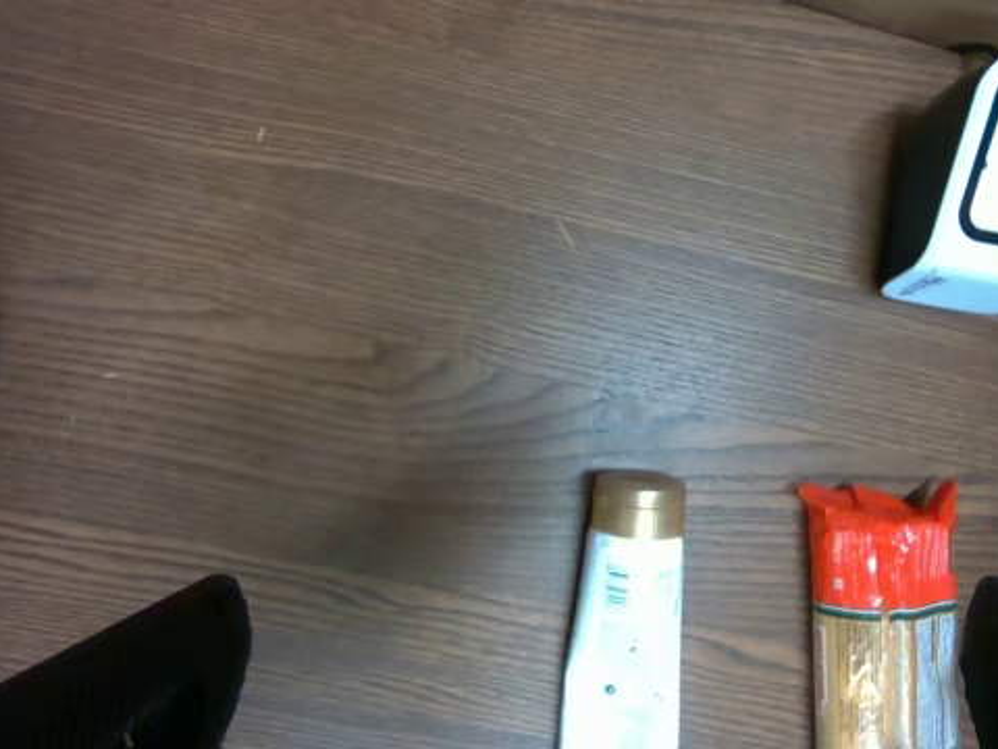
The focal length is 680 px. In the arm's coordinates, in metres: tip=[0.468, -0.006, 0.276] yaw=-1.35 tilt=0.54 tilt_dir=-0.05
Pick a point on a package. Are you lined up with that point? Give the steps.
Package: pixel (880, 537)
Where the gripper would land: (514, 469)
Error right in the image ≈ 0.195 m
Error up in the image ≈ -0.035 m
Image right, in the arm's axes = (cos(yaw), sin(yaw)) = (cos(-1.35), sin(-1.35)) = (0.219, -0.976)
Image up, in the arm's axes = (-sin(yaw), cos(yaw)) = (0.976, 0.219)
Move = error right · image right + error up · image up = 0.195 · (0.219, -0.976) + (-0.035) · (0.976, 0.219) = (0.009, -0.198) m
Target = tip + move = (0.468, -0.006) + (0.009, -0.198) = (0.477, -0.204) m
Length of the move = √(0.009² + (-0.198)²) = 0.198 m
Lined up (within 0.02 m)? 0.198 ≥ 0.02, so no
